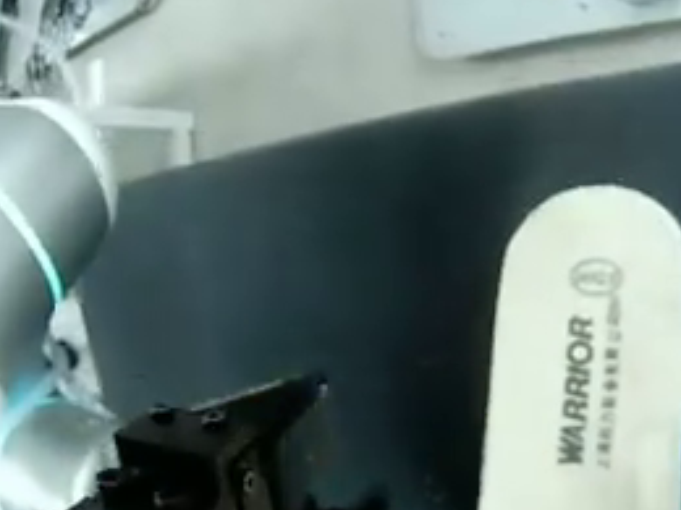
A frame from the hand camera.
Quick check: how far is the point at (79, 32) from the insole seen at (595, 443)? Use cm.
212.6
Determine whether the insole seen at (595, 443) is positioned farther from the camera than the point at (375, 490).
no
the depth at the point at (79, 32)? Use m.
1.785
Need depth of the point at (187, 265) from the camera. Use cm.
48.7
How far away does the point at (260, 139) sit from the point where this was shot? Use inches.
54.6
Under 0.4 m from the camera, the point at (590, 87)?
yes
